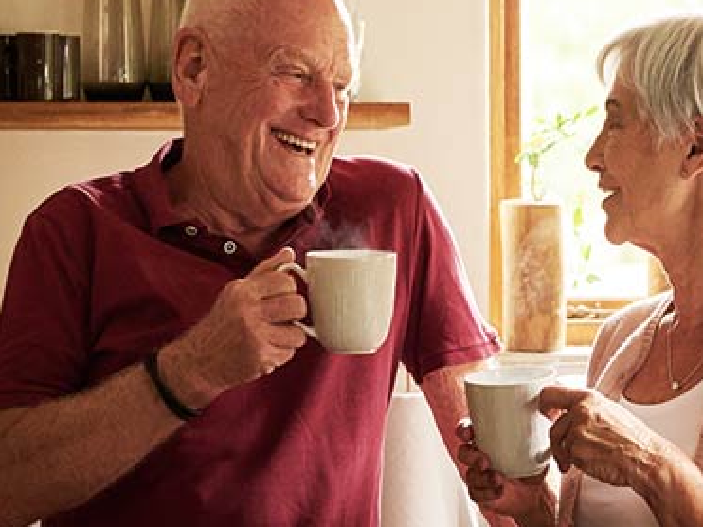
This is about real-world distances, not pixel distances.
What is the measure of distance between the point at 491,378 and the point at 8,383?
408 millimetres

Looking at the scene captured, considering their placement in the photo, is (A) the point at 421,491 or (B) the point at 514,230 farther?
(B) the point at 514,230

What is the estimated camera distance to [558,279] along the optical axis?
3665 millimetres

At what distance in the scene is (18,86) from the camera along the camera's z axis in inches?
136

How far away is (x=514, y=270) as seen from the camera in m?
3.68

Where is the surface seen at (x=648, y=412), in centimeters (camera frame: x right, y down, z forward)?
(25, 13, 200)

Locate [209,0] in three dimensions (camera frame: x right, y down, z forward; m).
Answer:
(-0.12, -0.22, 2.05)

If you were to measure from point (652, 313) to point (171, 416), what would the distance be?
0.49 metres

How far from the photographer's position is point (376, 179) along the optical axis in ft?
7.06

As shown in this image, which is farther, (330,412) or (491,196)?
(491,196)

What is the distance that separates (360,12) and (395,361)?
5.08 feet

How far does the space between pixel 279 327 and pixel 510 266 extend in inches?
76.0

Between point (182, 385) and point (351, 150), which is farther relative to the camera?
point (351, 150)

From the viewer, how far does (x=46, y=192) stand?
363cm

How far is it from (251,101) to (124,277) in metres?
0.18

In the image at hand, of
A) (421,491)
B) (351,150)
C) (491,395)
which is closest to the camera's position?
(491,395)

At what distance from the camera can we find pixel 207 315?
1.84 m

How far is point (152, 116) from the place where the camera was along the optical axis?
349 cm

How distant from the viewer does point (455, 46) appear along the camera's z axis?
3.64 meters

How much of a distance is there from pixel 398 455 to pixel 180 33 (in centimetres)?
55

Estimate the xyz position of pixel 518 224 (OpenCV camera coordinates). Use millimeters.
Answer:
(256, -60, 3659)

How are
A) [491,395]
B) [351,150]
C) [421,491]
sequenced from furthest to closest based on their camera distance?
[351,150] → [421,491] → [491,395]

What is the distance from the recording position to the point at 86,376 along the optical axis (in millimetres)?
2004
